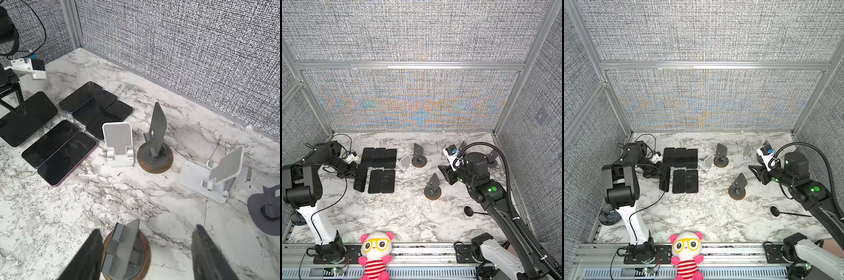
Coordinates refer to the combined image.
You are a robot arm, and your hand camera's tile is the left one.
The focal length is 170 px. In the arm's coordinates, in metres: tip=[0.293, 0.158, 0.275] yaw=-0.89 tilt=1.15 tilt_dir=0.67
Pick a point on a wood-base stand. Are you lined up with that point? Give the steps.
Wood-base stand: pixel (126, 257)
Where the gripper would land, going straight down: (135, 271)
Gap right in the picture: about -0.011 m
Gap up in the picture: about 0.005 m
Picture right, in the arm's axes = (cos(yaw), sin(yaw)) = (cos(-0.89), sin(-0.89)) = (0.629, -0.777)
Picture up, in the arm's axes = (-sin(yaw), cos(yaw)) = (0.777, 0.629)
Move = gap right * picture right + gap up * picture up = -0.011 * (0.629, -0.777) + 0.005 * (0.777, 0.629) = (-0.003, 0.012) m
Target = tip + move = (0.293, 0.158) + (-0.003, 0.012) = (0.290, 0.170) m
Length of the move = sqrt((-0.003)^2 + 0.012^2) = 0.012 m
Lined up (within 0.02 m)? 0.012 < 0.02, so yes
